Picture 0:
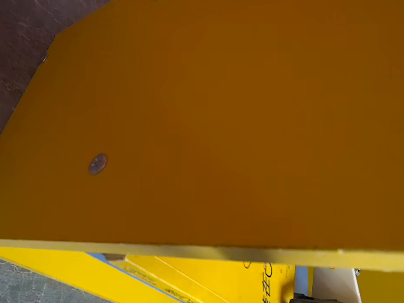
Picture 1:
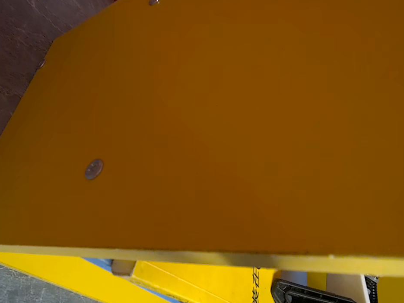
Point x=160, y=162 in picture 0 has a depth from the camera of 11.4 cm.
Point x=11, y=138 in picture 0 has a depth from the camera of 20.6 cm.
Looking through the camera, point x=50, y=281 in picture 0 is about 23.9 cm away.
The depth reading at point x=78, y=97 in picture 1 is 18.7 cm.
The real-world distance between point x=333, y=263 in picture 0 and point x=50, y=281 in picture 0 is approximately 25.1 cm.
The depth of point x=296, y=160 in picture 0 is 8.8 cm.
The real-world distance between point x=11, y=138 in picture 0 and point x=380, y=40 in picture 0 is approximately 22.5 cm.
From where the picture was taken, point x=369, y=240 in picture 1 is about 6.8 cm away.
